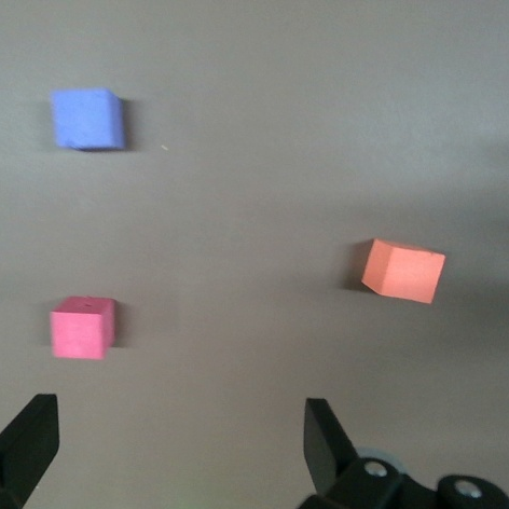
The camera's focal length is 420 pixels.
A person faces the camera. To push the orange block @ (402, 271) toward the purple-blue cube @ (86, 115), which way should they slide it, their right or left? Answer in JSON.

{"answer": "right"}

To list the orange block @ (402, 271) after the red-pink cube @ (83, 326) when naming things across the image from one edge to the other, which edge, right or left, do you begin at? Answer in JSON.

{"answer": "left"}

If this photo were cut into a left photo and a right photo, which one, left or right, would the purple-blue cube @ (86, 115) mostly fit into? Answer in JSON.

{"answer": "left"}

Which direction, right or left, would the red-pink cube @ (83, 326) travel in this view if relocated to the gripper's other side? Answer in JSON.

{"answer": "right"}

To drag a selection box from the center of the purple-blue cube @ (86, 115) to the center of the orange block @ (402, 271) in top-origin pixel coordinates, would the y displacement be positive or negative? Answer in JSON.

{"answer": "positive"}

